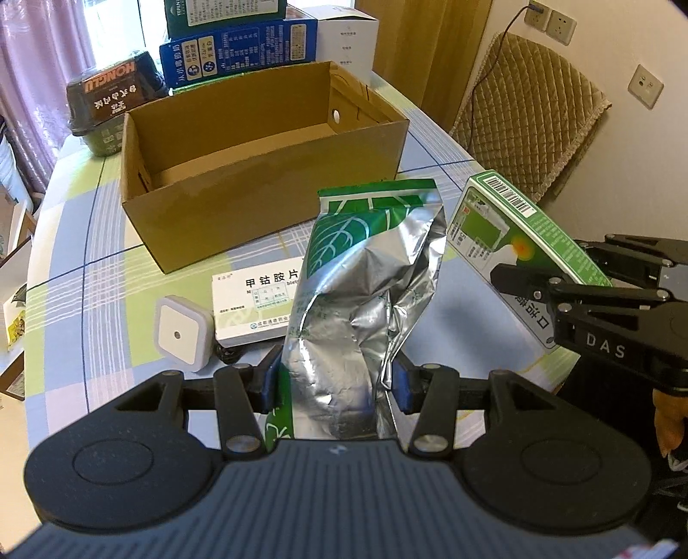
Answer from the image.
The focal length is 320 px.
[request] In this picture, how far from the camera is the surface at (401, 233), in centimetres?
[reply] about 13.1 centimetres
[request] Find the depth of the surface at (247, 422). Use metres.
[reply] about 0.069 metres
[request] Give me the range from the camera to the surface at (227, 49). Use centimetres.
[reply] about 43.9 centimetres
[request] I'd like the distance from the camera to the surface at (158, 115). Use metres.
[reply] about 0.389 metres
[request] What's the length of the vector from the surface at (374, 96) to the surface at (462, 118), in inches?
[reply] about 30.8 inches
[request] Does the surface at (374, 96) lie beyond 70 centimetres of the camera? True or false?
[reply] false
